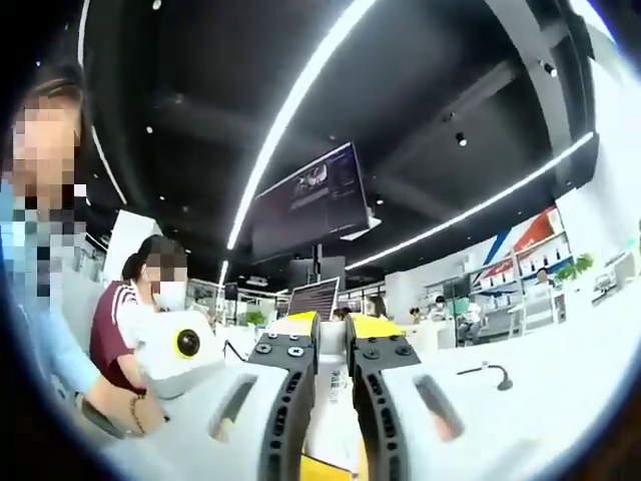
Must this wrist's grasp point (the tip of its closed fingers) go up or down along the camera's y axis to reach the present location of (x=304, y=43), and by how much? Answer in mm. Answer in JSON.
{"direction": "up", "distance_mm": 1877}

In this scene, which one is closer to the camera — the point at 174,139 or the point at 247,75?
the point at 247,75

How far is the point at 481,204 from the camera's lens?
11.322 feet

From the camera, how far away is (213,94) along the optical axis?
6.458ft

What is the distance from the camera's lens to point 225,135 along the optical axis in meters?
2.52

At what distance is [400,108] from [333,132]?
931 mm

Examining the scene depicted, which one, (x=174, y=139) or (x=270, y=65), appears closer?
(x=270, y=65)

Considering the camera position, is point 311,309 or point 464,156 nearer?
point 311,309

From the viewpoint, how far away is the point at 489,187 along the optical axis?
10.259ft

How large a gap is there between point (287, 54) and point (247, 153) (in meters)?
1.56

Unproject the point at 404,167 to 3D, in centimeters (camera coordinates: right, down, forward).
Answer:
(112.3, -85.0, 299.0)

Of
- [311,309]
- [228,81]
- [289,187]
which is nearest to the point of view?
[311,309]

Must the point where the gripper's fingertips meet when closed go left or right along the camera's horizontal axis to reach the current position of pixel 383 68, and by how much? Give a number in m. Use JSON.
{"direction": "right", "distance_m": 0.568}

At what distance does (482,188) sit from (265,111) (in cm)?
381.3

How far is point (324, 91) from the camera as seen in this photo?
2.10 metres

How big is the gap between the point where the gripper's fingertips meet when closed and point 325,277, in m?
2.10

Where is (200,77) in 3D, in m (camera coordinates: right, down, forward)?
(-1.536, -1.750, 1.731)

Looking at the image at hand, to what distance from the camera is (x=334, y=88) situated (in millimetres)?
2062

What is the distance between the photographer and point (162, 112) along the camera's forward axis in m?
2.00

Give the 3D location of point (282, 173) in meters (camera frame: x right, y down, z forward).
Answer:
(-0.731, -0.792, 3.224)

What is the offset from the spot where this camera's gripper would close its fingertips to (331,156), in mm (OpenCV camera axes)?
(-5, -330, 710)

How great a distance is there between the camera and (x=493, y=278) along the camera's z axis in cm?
395.5

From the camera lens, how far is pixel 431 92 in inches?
77.34

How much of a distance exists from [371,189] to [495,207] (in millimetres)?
2940

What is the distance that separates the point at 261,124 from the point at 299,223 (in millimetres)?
2163

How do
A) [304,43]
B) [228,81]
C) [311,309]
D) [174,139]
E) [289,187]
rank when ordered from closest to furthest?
1. [311,309]
2. [289,187]
3. [304,43]
4. [228,81]
5. [174,139]

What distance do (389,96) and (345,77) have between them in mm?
567
